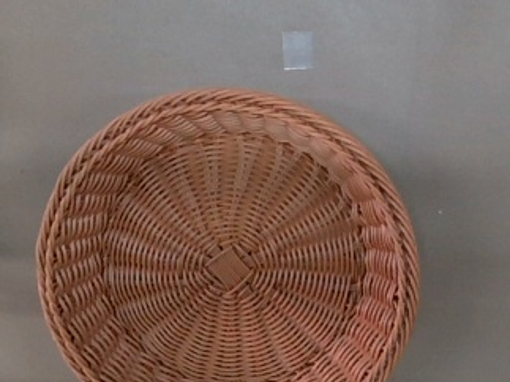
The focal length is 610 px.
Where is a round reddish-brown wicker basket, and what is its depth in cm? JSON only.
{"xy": [226, 254], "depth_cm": 50.7}
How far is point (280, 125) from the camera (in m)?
0.461
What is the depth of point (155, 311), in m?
0.521
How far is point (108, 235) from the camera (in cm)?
50.9
